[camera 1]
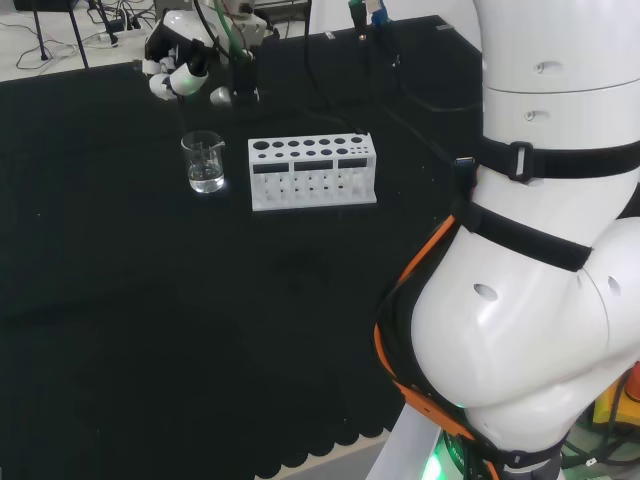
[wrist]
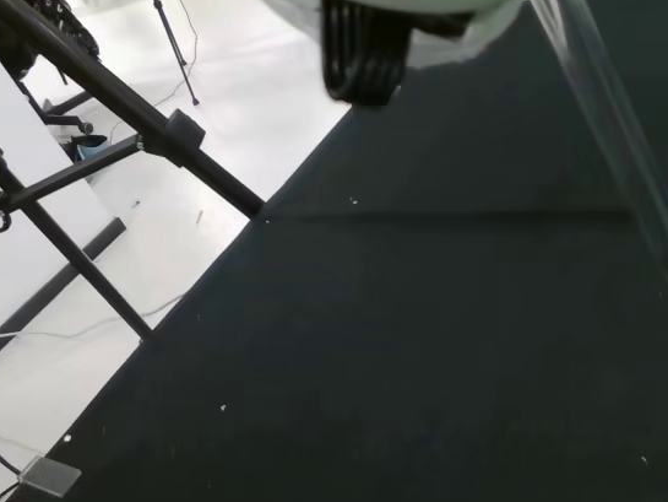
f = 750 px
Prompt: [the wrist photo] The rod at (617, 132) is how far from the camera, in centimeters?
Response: About 49.2 centimeters

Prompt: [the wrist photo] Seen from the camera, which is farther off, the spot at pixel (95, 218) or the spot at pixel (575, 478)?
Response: The spot at pixel (95, 218)

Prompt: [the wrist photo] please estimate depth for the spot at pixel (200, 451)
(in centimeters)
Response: About 40.8 centimeters

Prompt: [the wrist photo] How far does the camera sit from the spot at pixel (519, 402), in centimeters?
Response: About 35.1 centimeters

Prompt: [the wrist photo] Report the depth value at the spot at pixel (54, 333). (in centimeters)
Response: About 211.7 centimeters

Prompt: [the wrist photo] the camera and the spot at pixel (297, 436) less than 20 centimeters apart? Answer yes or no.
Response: No

